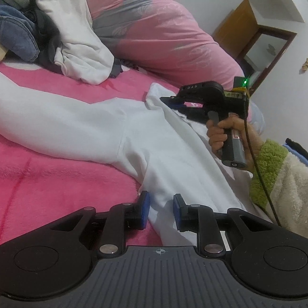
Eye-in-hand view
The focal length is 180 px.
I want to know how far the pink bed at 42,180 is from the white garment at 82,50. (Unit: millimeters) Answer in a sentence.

Measured point to point, the pink bed at 42,180 and the white garment at 82,50 are 294 millimeters apart.

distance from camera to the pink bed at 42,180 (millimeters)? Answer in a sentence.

Seen from the camera, the pink bed at 42,180 lies at a depth of 105 millimeters.

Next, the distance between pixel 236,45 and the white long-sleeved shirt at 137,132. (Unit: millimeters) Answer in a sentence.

A string stretched from pixel 236,45 to the white long-sleeved shirt at 137,132 would measure 2687 millimeters.

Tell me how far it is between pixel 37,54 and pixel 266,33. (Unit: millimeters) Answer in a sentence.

The straight-line distance between pixel 37,54 and pixel 266,33 is 3043 millimeters.

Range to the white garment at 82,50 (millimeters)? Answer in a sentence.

Measured from the camera, the white garment at 82,50 is 286 millimeters away.

